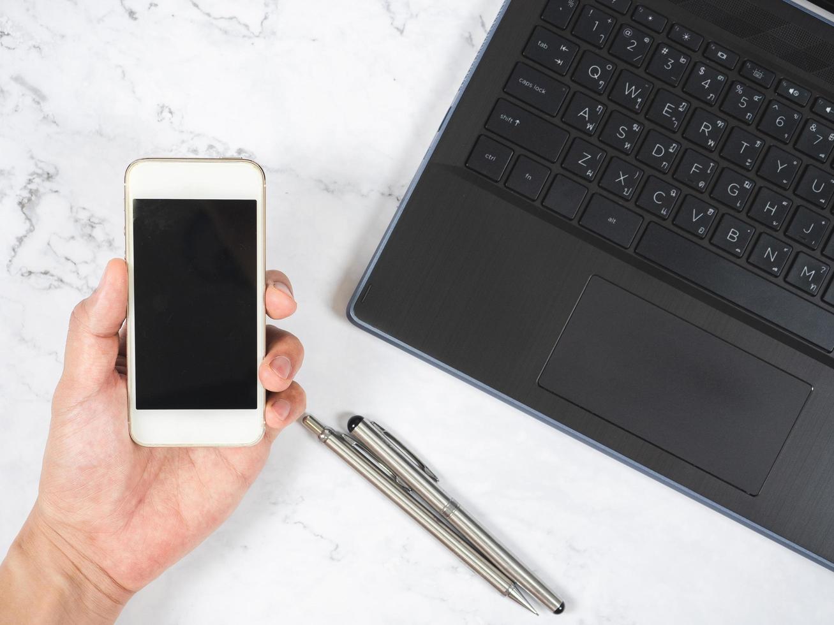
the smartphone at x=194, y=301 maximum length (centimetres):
11.5
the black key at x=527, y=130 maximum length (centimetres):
3.4
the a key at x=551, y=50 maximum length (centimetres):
2.1
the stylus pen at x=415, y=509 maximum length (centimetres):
14.1
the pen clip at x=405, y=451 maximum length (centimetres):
4.2
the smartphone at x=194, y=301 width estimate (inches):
2.1
